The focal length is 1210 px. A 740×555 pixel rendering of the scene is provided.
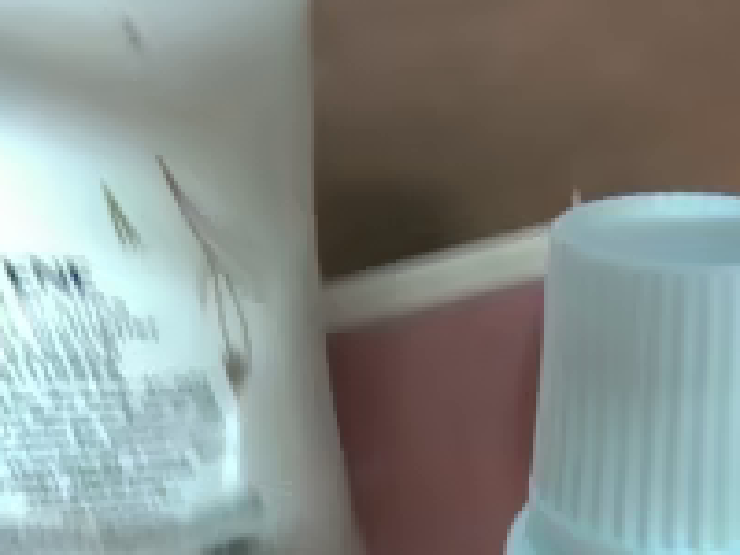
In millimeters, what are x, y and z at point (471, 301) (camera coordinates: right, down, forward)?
(27, 6, 317)

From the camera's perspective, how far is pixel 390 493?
0.958ft

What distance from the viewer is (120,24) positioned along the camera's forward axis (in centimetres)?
10.5

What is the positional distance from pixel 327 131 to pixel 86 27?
246mm

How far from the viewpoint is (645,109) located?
345 millimetres

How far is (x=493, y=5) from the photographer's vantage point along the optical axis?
0.368 m

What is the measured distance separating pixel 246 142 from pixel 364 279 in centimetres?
20.6

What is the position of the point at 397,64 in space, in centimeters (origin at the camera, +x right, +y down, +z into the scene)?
(1.0, -6.0, 35.9)

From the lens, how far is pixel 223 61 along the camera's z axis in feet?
0.357

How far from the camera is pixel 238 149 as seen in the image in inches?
4.63

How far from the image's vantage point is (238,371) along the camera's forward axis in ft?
0.467

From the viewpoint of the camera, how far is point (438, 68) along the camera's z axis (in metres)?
0.358

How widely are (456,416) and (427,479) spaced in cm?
1.8

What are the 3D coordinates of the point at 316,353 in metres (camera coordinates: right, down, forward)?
(-0.006, 0.010, 0.154)

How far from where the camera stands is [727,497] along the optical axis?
6.1 cm

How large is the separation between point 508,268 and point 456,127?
49 mm

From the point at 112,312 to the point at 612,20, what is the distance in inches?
10.36
